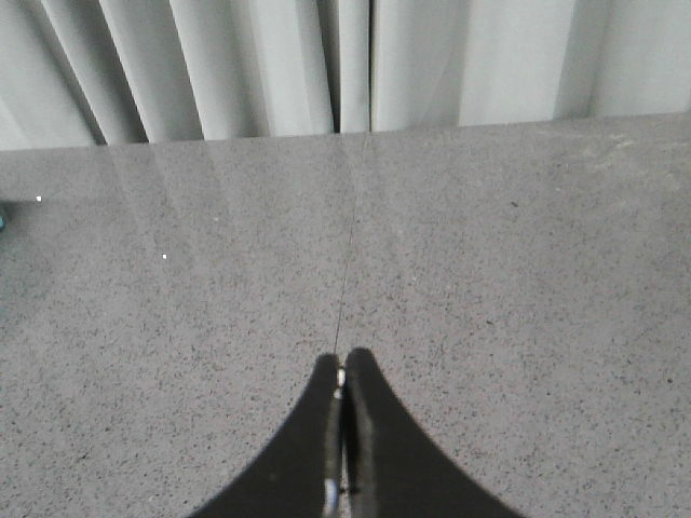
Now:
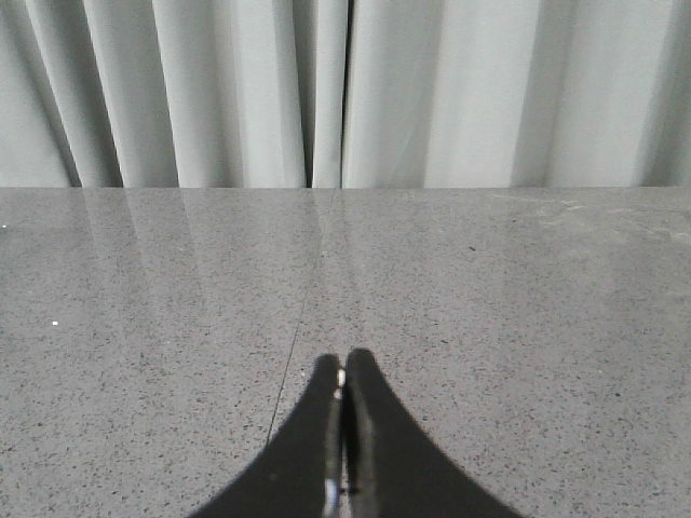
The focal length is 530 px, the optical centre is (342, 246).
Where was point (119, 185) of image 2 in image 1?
[144, 140]
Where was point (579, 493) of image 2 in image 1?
[630, 496]
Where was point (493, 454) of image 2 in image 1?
[544, 454]
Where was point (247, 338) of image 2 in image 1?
[292, 325]
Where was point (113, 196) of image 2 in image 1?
[140, 155]
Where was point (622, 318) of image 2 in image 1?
[675, 287]
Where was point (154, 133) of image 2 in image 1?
[172, 82]
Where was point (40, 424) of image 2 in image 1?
[108, 429]
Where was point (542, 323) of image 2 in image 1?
[591, 296]
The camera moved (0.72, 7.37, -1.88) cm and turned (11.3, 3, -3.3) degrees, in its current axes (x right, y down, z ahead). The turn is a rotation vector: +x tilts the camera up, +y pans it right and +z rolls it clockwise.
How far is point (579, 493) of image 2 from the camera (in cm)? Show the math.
In image 1: (630, 496)
Lens distortion: small
Without the rotation = (630, 496) rotated by (-11.3, -3, 3.3) degrees = (609, 647)
Disparity in y = 647 − 493 = 154 px
Pixels from centre = 647 − 246 = 401 px
Depth = (focal length × move down − pixels from centre × move ahead) ÷ disparity = (530 × 7.37 − 401 × (-1.88)) ÷ 154 = (3906.1 − (-753.88)) ÷ 154 = 4659.98 ÷ 154 = 30.3 cm
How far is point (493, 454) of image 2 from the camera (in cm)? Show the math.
In image 1: (544, 454)
Lens distortion: small
Without the rotation = (544, 454) rotated by (-11.3, -3, 3.3) degrees = (516, 593)
Disparity in y = 593 − 454 = 139 px
Pixels from centre = 593 − 246 = 347 px
Depth = (focal length × move down − pixels from centre × move ahead) ÷ disparity = (530 × 7.37 − 347 × (-1.88)) ÷ 139 = (3906.1 − (-652.36)) ÷ 139 = 4558.46 ÷ 139 = 32.8 cm
